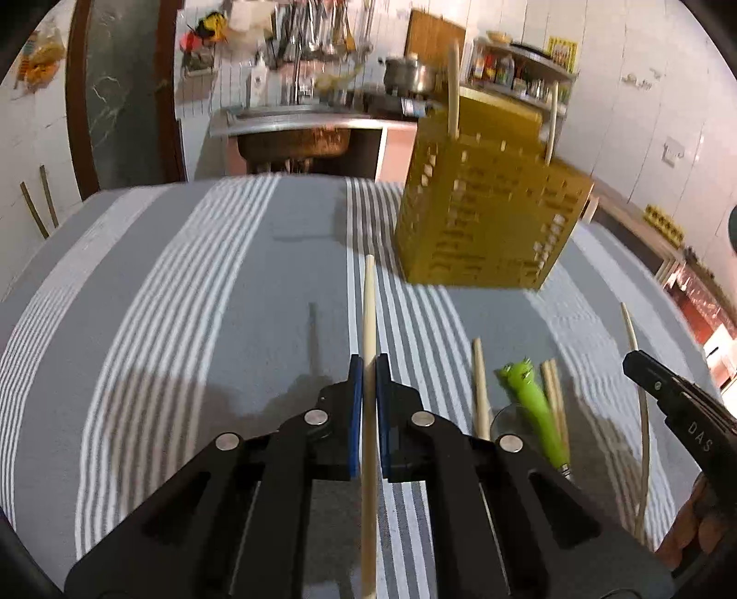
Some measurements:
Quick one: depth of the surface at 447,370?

180 millimetres.

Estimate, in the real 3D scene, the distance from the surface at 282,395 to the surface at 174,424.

70 millimetres.

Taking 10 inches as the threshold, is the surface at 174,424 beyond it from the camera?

No.

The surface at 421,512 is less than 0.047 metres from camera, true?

No.

